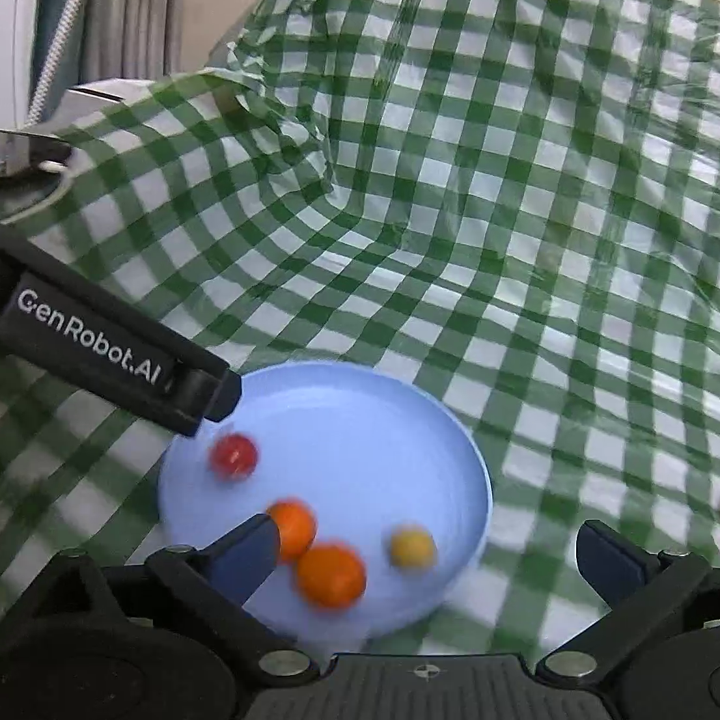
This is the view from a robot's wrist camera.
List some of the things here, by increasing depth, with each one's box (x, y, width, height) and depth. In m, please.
- orange ball: [296, 544, 71, 65], 0.234 m
- orange ball: [266, 499, 51, 64], 0.248 m
- yellow ball: [388, 527, 49, 43], 0.266 m
- red ball: [209, 433, 49, 47], 0.279 m
- blue plate: [159, 362, 333, 282], 0.325 m

